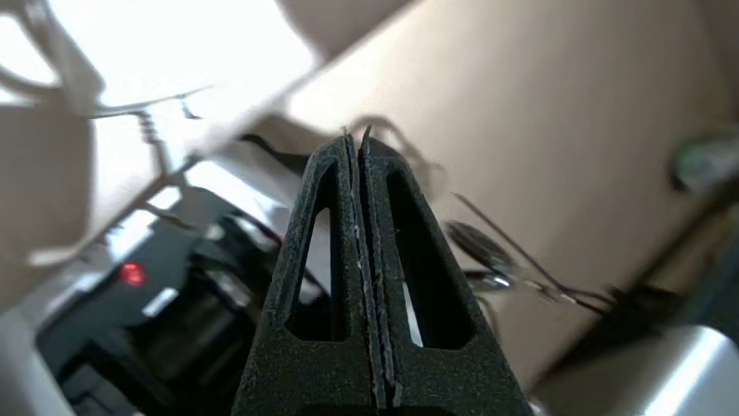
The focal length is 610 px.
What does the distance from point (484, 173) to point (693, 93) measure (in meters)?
0.602

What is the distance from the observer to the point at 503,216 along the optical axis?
119.5 centimetres

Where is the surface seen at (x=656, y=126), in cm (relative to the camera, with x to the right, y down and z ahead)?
(61.9, -17.8, 137.5)

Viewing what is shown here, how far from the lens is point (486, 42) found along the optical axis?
1.124m

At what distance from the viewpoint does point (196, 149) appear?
8.72 inches

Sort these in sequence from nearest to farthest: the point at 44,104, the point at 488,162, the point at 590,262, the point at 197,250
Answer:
the point at 44,104, the point at 197,250, the point at 488,162, the point at 590,262

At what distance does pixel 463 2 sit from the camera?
108.7 centimetres

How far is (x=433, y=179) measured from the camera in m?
1.112

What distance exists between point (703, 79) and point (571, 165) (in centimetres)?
43.5

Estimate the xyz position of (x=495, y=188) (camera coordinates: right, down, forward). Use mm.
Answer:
(236, -37, 1175)

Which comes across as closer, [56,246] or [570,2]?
[56,246]

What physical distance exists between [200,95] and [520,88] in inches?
41.07

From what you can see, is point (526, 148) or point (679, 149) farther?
point (679, 149)

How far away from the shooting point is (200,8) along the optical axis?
0.196 metres

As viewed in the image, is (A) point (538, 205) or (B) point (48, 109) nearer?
(B) point (48, 109)

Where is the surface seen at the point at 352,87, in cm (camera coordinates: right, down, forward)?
(-2.8, -20.0, 100.1)

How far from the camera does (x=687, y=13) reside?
1.379 meters

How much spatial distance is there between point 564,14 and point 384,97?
435mm

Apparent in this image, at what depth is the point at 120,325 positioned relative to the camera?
2.230ft

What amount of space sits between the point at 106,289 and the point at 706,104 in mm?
1356

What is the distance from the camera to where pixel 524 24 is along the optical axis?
1.160 metres

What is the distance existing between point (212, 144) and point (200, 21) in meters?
0.049

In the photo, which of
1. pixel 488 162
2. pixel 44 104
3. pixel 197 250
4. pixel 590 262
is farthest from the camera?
pixel 590 262
